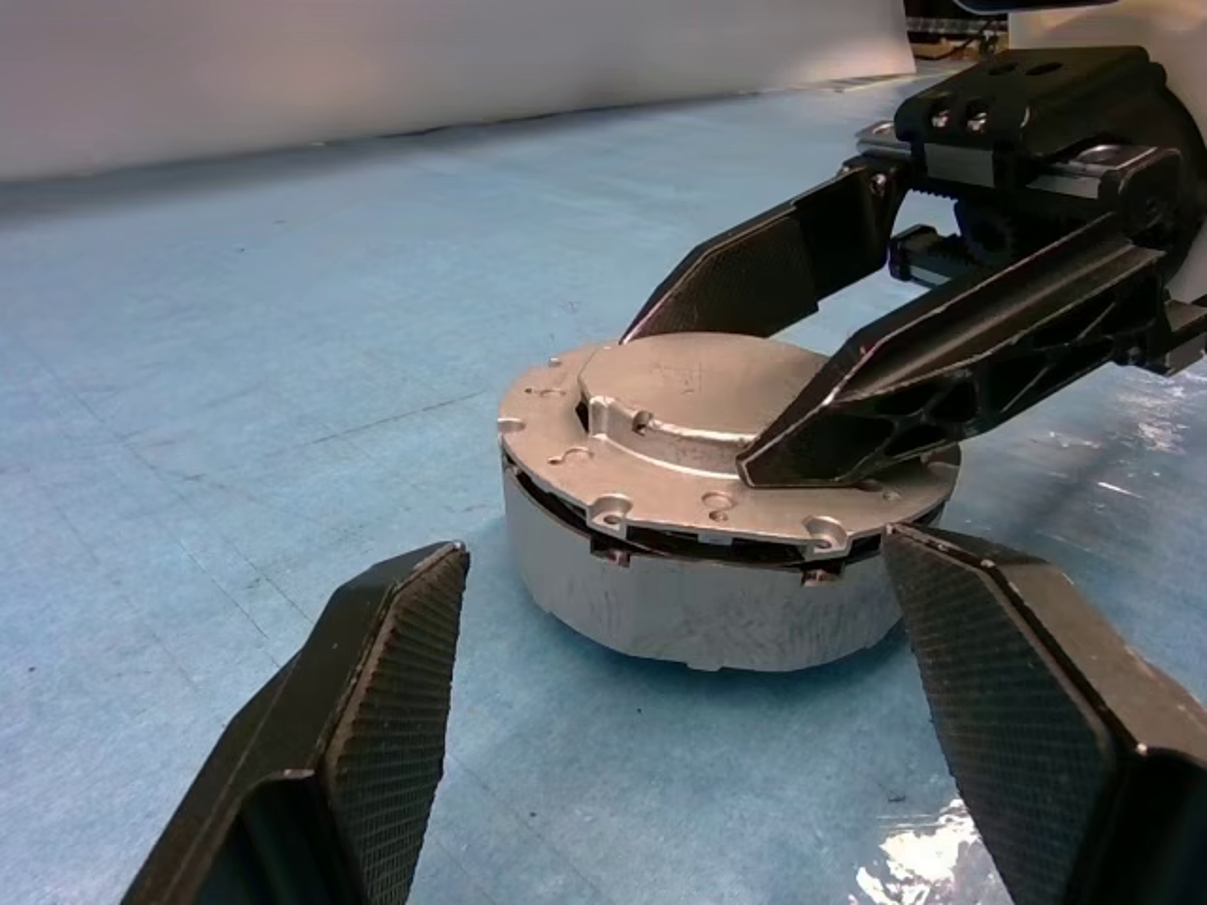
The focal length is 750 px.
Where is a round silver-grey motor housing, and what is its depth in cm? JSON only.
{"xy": [644, 542], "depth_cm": 12.4}
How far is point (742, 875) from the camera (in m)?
0.113
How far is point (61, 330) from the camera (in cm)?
27.2
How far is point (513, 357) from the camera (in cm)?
26.4
